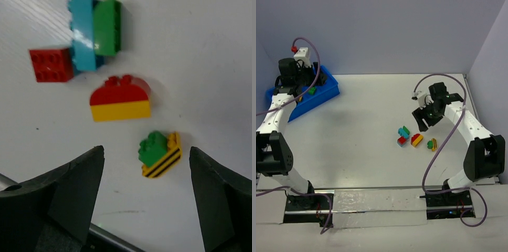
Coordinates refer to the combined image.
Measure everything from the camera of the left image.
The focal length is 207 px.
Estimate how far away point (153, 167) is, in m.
0.247
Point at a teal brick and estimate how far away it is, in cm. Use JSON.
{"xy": [81, 37], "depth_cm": 18.5}
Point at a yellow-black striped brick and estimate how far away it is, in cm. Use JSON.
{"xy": [165, 163], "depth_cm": 24.5}
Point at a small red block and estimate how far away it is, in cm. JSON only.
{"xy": [51, 65], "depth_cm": 19.7}
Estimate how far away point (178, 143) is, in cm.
24.3
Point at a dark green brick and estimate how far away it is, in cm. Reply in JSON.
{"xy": [107, 27], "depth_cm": 18.1}
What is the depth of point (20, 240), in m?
0.063
